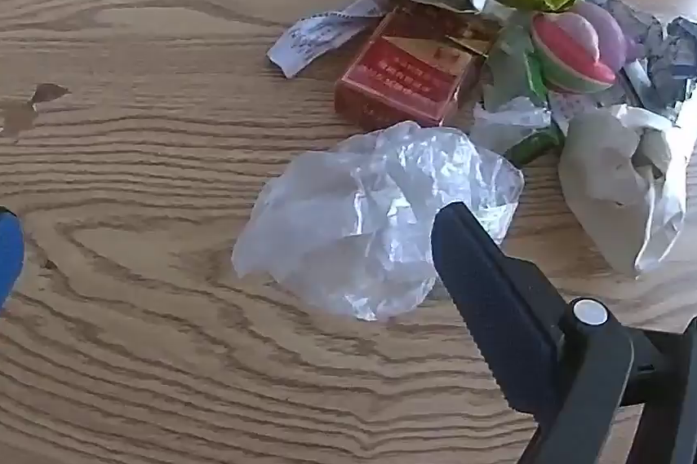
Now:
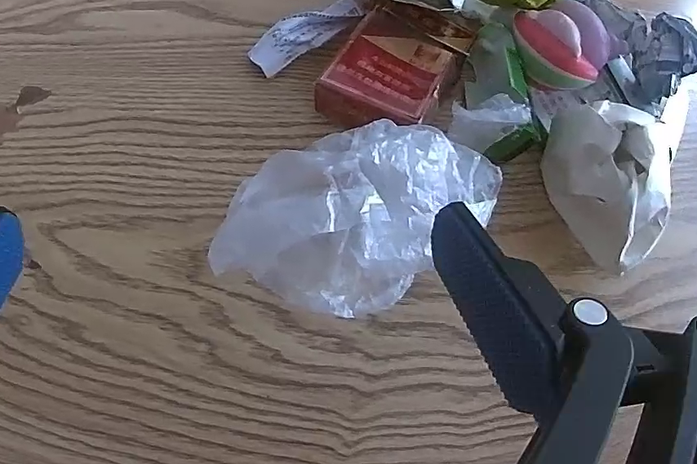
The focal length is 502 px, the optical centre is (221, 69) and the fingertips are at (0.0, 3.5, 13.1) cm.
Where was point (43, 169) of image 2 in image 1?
[60, 167]
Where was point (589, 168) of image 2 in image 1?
[607, 171]
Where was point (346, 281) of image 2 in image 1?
[369, 284]
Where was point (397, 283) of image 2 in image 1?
[419, 285]
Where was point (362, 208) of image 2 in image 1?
[390, 210]
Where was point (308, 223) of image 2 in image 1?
[334, 226]
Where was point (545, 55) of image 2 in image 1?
[563, 58]
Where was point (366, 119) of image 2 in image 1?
[388, 120]
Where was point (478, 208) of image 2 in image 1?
[500, 211]
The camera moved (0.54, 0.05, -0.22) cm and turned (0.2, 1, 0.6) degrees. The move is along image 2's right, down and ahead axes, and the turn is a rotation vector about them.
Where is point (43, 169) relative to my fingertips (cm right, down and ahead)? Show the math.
In image 1: (60, 167)
Lens distortion: small
With the camera's turn undone = (60, 167) rotated by (-0.2, -1, -0.6) degrees = (51, 171)
Disparity in x = 51 − 43 = 8 px, too small to triangulate
Estimated depth ≈ 23.2 cm
Right of the camera ≈ -8.8 cm
Down from the camera ≈ 4.9 cm
From the fingertips = (right, down, depth) − fingertips = (-8.8, 4.9, 23.2) − (0.0, 3.5, 13.1) = (-8.8, 1.4, 10.1) cm
Would closing now pinch that exact spot? no
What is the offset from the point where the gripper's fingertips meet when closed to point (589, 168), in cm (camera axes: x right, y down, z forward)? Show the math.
In image 1: (607, 171)
Lens distortion: too large to triangulate
Estimated depth ≈ 17.8 cm
Right of the camera ≈ 16.5 cm
Down from the camera ≈ 4.4 cm
From the fingertips = (right, down, depth) − fingertips = (16.5, 4.4, 17.8) − (0.0, 3.5, 13.1) = (16.5, 0.9, 4.7) cm
Would closing now pinch that exact spot? no
